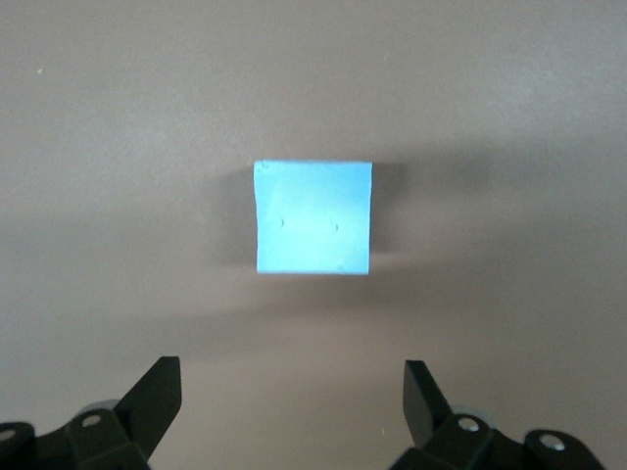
Question: How far ahead along the tool axis is the blue block seen at column 312, row 203 from the TCP (cm)?
Answer: 3.9 cm

Question: How much left-right adjustment before the fingers are lined up with the blue block seen at column 312, row 203 (cm)?
Answer: 0.8 cm right

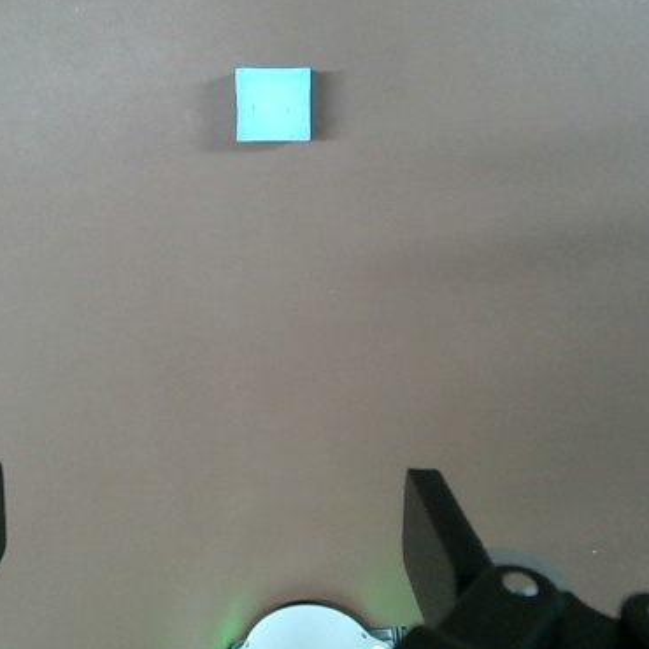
Question: How far ahead along the tool axis is the blue block seen at column 274, row 95 from the TCP (cm)?
Answer: 41.5 cm

Question: How much left-right adjustment before the fingers are lined up with the blue block seen at column 274, row 95 (cm)?
Answer: 3.2 cm right

